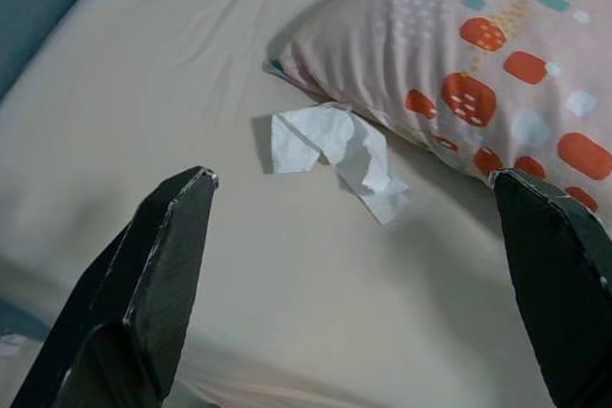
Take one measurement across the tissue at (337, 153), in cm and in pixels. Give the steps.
Physical span ≈ 13.3 cm
Edges: (271, 122), (407, 186)
Span in pixels = √((407 - 271)² + (186 - 122)²) = 150 px
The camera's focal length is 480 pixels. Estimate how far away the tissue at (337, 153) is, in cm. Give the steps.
Depth = focal length × physical span / span in pixels = 480 × 13.3 / 150 = 42.6 cm
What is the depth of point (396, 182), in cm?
41.8
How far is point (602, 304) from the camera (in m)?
0.071
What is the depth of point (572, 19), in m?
0.387
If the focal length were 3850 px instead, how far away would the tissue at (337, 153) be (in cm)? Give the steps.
Depth = focal length × physical span / span in pixels = 3850 × 13.3 / 150 = 341.4 cm
